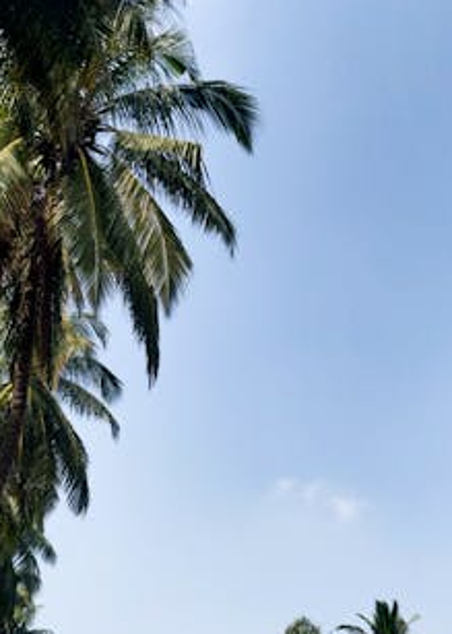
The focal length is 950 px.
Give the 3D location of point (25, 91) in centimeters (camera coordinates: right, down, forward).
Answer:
(-296, -331, 1410)

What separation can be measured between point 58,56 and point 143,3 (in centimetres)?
132

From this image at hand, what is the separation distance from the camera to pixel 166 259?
1540 cm

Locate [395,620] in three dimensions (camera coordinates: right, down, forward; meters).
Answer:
(7.71, 13.85, 42.91)

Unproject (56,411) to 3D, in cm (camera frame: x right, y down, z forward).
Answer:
(-350, 196, 1948)

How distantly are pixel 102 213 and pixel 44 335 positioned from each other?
2276mm

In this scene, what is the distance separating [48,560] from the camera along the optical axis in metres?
39.3

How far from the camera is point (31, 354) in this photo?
14.9 m

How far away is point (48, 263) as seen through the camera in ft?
50.3

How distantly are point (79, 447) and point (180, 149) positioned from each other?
7.56m

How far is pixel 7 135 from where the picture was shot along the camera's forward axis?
53.1 ft

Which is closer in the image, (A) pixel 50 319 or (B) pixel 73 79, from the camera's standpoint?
(B) pixel 73 79

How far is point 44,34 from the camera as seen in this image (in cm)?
1133

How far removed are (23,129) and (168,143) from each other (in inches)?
93.8

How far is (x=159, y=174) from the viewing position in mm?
16233

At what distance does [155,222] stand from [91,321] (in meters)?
8.25

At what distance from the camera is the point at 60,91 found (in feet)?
42.1

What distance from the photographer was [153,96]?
1549 cm

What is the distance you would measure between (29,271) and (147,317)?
2.02m
